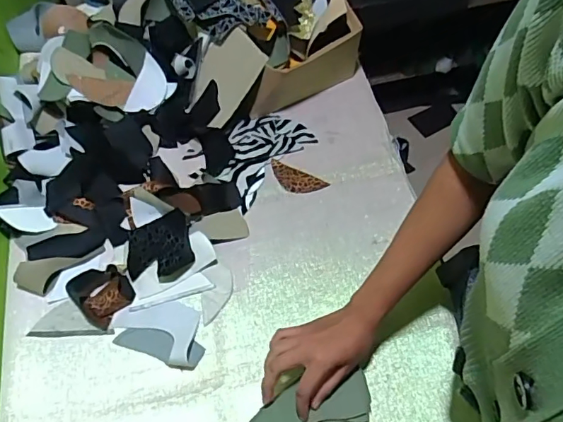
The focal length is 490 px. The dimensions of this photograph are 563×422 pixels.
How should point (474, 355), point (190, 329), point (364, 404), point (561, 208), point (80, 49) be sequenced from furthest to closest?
point (80, 49), point (190, 329), point (364, 404), point (474, 355), point (561, 208)

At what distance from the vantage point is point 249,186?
0.759 metres

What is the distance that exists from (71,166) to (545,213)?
68.9 centimetres

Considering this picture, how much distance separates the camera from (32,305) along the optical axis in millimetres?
668

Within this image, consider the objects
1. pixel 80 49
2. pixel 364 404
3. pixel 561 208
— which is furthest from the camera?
pixel 80 49

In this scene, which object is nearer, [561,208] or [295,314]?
[561,208]

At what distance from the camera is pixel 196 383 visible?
1.993ft

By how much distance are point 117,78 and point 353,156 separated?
1.334ft

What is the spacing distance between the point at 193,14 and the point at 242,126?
18.9 centimetres

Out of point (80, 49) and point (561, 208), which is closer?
point (561, 208)

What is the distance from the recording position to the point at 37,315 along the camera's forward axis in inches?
25.99

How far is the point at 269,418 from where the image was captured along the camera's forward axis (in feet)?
1.821

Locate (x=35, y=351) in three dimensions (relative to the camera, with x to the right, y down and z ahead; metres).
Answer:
(-0.322, 0.184, 0.635)

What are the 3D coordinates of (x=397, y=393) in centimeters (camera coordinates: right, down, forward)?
(14.2, 22.3, 59.6)

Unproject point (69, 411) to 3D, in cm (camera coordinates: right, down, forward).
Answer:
(-26.0, 24.7, 59.7)

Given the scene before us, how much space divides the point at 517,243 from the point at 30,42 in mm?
939

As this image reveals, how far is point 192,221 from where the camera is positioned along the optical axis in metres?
0.702

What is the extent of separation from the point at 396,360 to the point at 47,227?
0.524 meters

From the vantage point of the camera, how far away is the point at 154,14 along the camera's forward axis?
86.3 cm

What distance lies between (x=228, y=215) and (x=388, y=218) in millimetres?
238

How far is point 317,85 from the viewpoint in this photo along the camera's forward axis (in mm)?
848

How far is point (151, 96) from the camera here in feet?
2.602

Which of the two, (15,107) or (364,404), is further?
(15,107)
